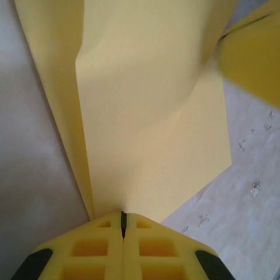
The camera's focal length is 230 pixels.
Operator: What's the camera depth reading for the surface at (x=34, y=145), in cm? Digits only.
Robot: 7.1
Operator: how far away is the surface at (x=89, y=185) from the surface at (x=278, y=153)
(in cm) Digits only.
Robot: 17.3
Operator: Which one is more in the foreground, the surface at (x=3, y=48) or the surface at (x=278, y=153)?
Robot: surface at (x=3, y=48)
